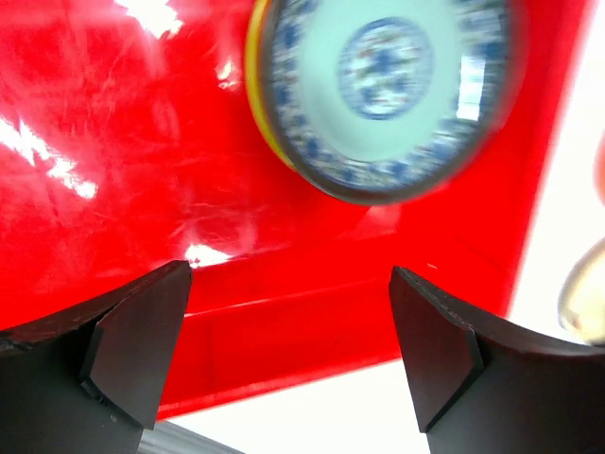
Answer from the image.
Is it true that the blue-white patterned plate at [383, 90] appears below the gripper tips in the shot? No.
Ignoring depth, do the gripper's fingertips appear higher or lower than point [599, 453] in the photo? Higher.
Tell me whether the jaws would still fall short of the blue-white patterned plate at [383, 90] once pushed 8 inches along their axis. No.
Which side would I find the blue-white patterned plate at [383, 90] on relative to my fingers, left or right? right
